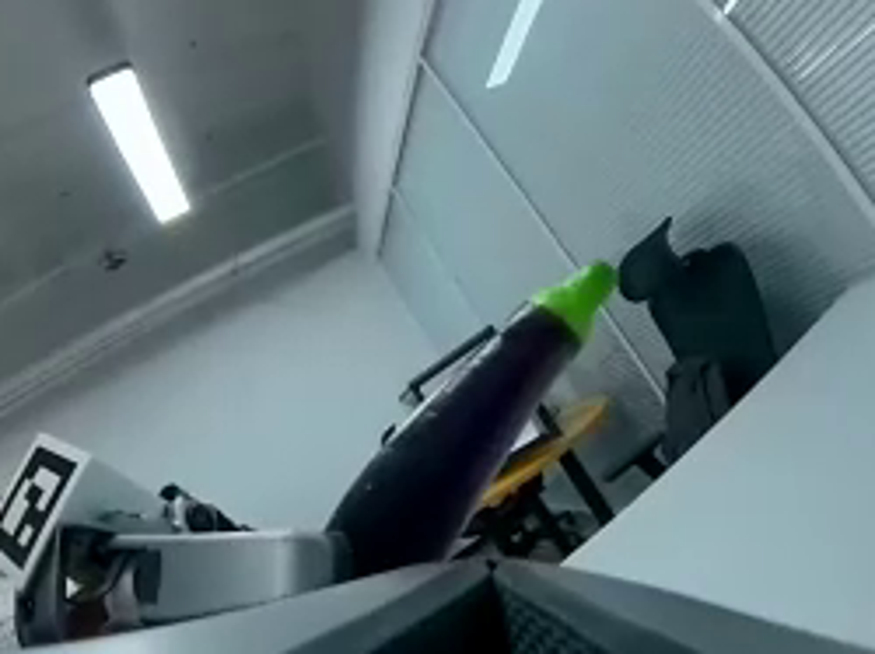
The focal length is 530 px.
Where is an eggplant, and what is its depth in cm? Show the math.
Position in the image: (460, 428)
Edge pixels: (435, 395), (511, 446)
Size in the image = √((511 - 435)² + (446 - 395)²) = 92 px
Real size ≈ 3.0 cm
Distance = focal length · real size / size in the image = 530 · 3.0 / 92 = 17.3 cm
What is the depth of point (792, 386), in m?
0.893
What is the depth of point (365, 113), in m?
3.164
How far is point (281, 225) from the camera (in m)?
4.688
